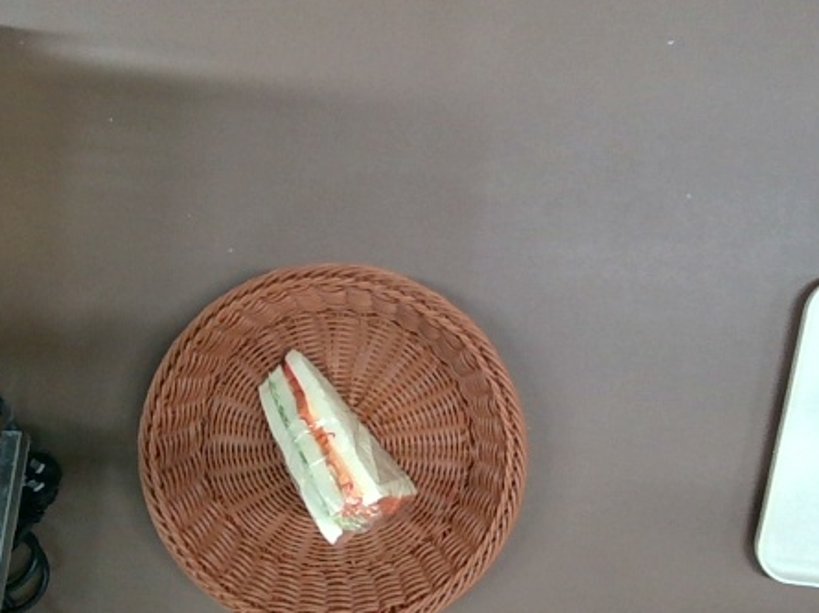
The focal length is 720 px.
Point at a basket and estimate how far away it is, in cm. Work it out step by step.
Pixel: (208, 516)
Edge pixels: (138, 452), (525, 452)
Size in the image = 525 - 138 = 387 px
Actual size ≈ 29.5 cm
Distance = focal length × actual size / size in the image = 720 × 29.5 / 387 = 54.9 cm
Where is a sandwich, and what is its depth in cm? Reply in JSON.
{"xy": [332, 453], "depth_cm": 49.7}
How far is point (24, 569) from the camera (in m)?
0.602
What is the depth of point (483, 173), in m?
0.577
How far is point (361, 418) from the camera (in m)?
0.573
